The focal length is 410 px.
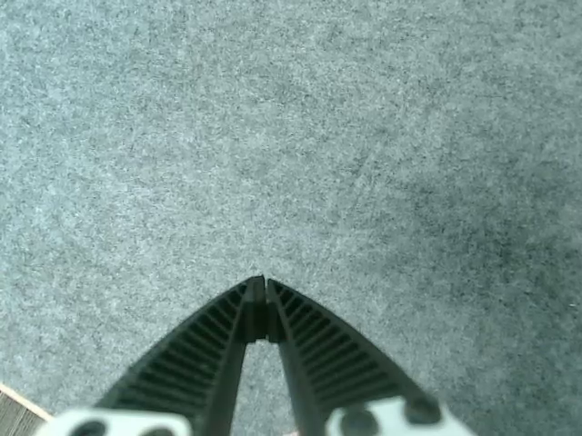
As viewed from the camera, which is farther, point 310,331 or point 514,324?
point 514,324

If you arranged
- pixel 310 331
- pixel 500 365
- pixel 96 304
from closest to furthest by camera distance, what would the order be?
pixel 310 331 < pixel 500 365 < pixel 96 304

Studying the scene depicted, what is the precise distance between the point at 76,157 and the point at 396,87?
0.696 feet

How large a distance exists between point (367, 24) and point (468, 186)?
119mm

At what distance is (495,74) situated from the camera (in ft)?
0.825

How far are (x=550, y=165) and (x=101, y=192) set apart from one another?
0.281 metres

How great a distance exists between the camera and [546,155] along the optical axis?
247 mm

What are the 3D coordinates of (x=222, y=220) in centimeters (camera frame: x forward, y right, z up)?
(26.3, -4.3, -0.1)

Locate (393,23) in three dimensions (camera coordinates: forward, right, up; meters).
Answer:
(0.257, 0.065, 0.122)

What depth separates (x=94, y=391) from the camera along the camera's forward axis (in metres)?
0.264

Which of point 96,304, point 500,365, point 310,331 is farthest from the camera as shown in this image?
point 96,304

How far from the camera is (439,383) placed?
0.247m

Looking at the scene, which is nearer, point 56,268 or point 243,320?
point 243,320

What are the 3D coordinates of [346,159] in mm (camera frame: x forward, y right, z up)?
(257, 35, 37)

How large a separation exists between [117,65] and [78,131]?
0.166 ft

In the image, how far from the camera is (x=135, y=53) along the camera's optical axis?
0.272 metres

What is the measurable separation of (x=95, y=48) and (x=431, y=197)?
0.787 ft

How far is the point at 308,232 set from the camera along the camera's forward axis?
0.257m

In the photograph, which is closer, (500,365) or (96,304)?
(500,365)

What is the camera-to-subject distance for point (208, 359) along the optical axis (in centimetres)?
9.4

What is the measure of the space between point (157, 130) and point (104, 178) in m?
0.048

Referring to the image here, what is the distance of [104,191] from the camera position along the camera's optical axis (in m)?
0.271

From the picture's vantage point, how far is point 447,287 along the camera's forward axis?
24.9 centimetres
